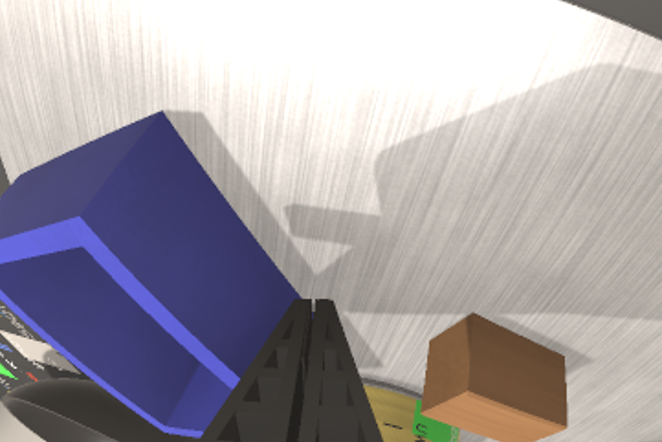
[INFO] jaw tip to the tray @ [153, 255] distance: 54 mm
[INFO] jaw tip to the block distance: 52 mm
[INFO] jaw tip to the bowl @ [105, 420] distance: 139 mm
